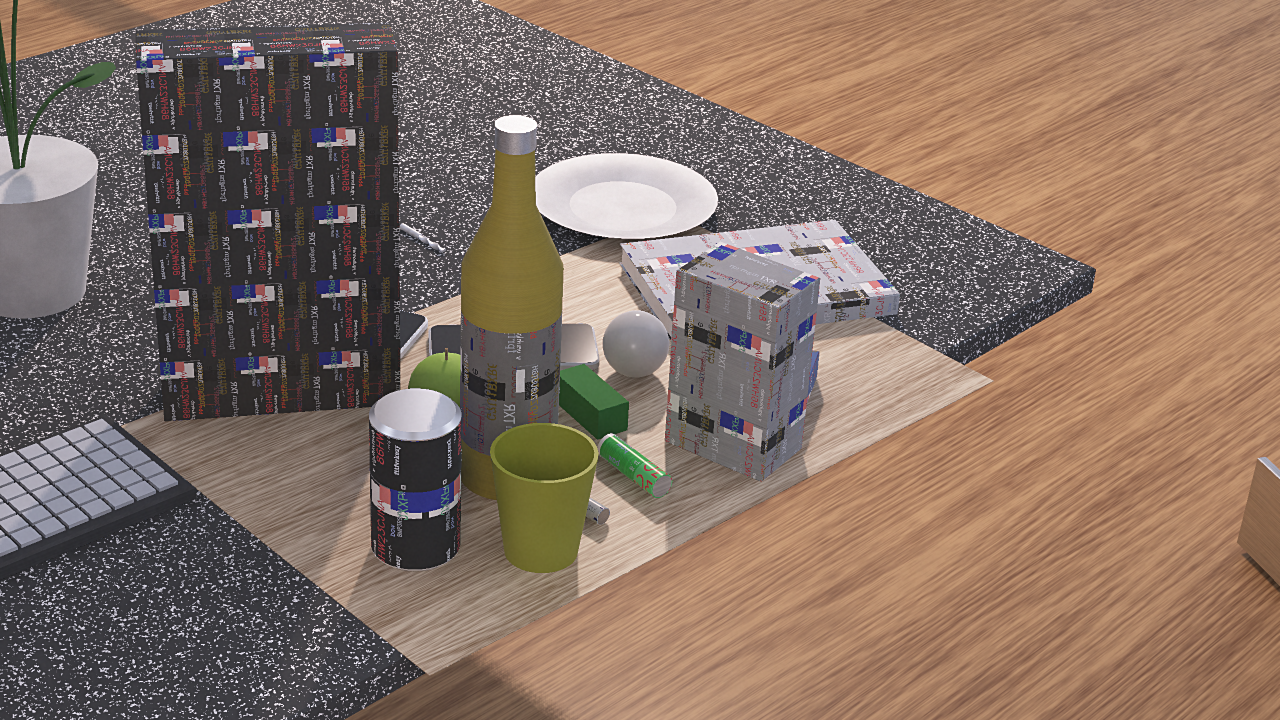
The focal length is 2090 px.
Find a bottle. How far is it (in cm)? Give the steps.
Position in the image: (508, 311)
Endpoints: (510, 428), (514, 115)
Apparent span = √((514 − 510)² + (428 − 115)²) = 313 px
Real span ≈ 24.1 cm
Depth = focal length × real span / apparent span = 2090 × 24.1 / 313 = 160.9 cm
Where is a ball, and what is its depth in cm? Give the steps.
Position in the image: (635, 344)
Endpoints: (625, 375), (646, 312)
Apparent span = √((646 − 625)² + (375 − 312)²) = 66 px
Real span ≈ 5.5 cm
Depth = focal length × real span / apparent span = 2090 × 5.5 / 66 = 174.2 cm
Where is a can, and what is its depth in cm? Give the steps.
Position in the image: (415, 479)
Endpoints: (415, 389), (415, 571)
Apparent span = 571 − 389 = 182 px
Real span ≈ 13.4 cm
Depth = focal length × real span / apparent span = 2090 × 13.4 / 182 = 153.9 cm
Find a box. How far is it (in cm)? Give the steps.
Position in the image: (272, 216)
Endpoints: (265, 26), (278, 413)
Apparent span = √((278 − 265)² + (413 − 26)²) = 387 px
Real span ≈ 32.0 cm
Depth = focal length × real span / apparent span = 2090 × 32.0 / 387 = 172.8 cm
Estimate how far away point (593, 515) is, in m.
1.589
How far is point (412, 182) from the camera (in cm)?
207.7
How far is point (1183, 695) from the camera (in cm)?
239.8
